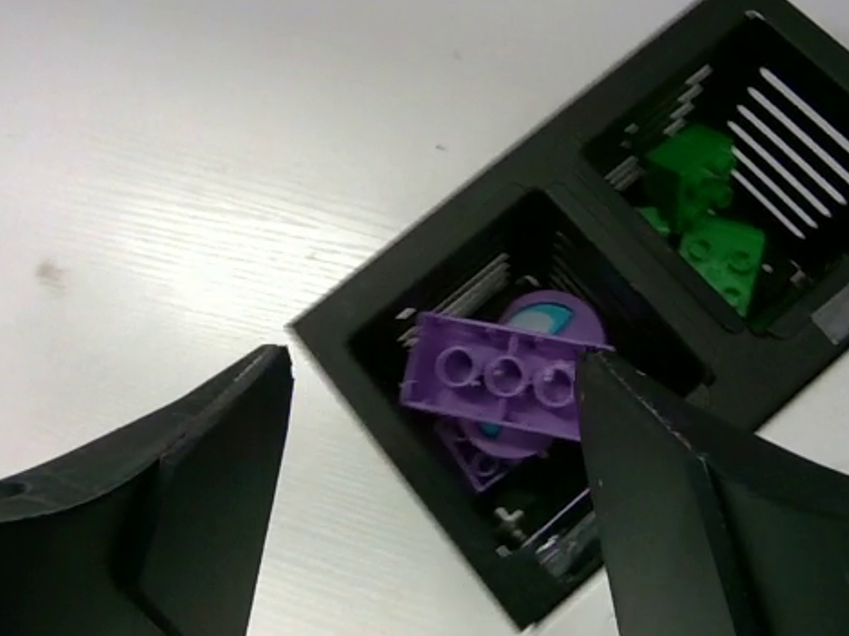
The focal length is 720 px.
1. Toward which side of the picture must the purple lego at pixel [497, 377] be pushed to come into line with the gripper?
Left.
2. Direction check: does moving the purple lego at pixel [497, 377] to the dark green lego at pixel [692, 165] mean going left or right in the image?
Right.
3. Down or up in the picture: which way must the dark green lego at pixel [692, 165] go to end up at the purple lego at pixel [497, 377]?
Down.
